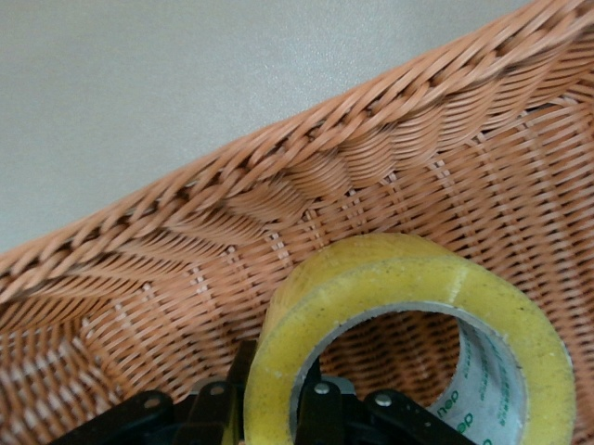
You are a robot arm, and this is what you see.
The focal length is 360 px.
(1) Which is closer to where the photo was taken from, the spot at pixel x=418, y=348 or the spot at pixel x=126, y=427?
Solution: The spot at pixel x=126, y=427.
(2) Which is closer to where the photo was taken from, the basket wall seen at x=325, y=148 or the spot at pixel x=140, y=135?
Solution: The basket wall seen at x=325, y=148.
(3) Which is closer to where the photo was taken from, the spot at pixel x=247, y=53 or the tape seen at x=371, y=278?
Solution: The tape seen at x=371, y=278.
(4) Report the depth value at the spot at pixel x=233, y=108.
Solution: ~17.2 centimetres.
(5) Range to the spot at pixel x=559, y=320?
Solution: ~18.0 centimetres.
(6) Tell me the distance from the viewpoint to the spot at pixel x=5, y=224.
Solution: ~18.7 centimetres.
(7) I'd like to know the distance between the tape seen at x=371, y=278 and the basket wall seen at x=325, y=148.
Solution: ~4.3 centimetres.
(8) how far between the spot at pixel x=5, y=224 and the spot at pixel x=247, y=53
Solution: ~15.4 centimetres.
